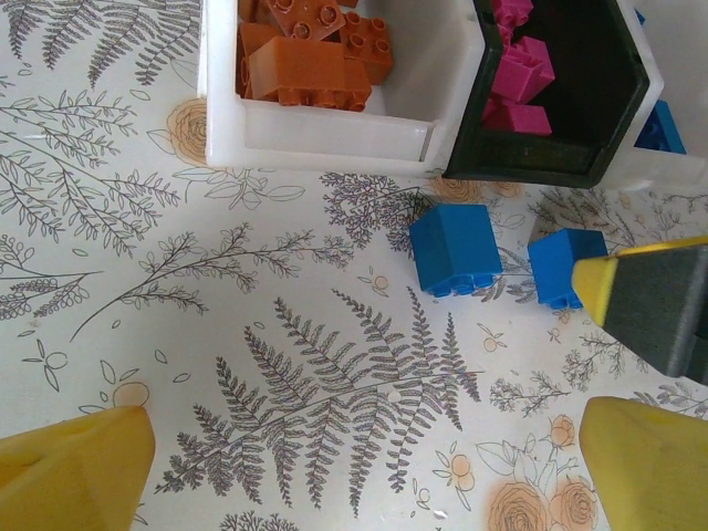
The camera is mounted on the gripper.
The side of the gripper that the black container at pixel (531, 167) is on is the right.
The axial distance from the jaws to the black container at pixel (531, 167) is 183 millimeters.
